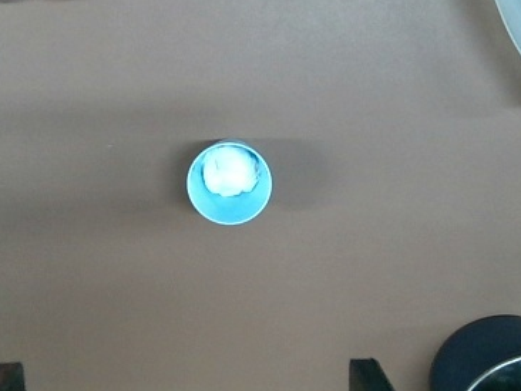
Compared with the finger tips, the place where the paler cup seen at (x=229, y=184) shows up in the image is higher.
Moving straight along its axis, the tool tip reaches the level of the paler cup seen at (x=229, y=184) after 15.6 in.
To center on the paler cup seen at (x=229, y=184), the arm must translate right.
